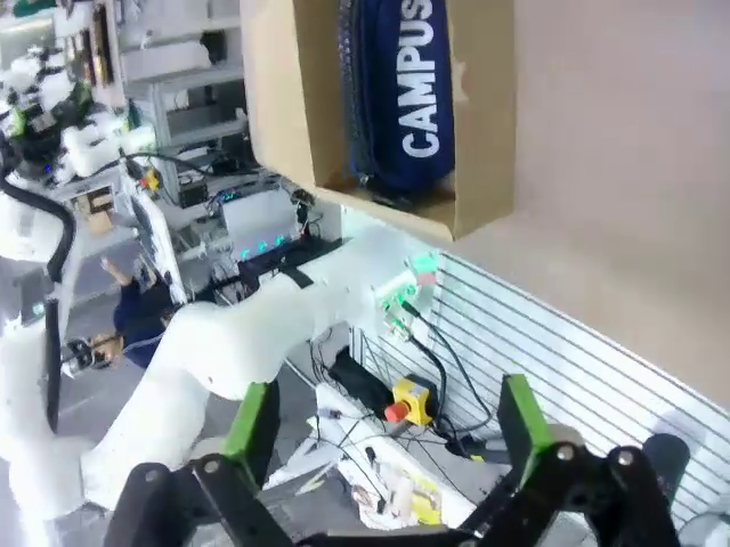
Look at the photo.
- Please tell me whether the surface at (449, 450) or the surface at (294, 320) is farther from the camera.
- I think the surface at (449, 450).
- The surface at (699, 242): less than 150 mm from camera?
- no
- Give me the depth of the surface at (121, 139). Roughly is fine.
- It's roughly 1610 mm from the lens.
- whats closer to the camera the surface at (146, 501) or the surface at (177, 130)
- The surface at (146, 501).
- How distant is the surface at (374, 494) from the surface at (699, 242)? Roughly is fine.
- 919 mm or so.
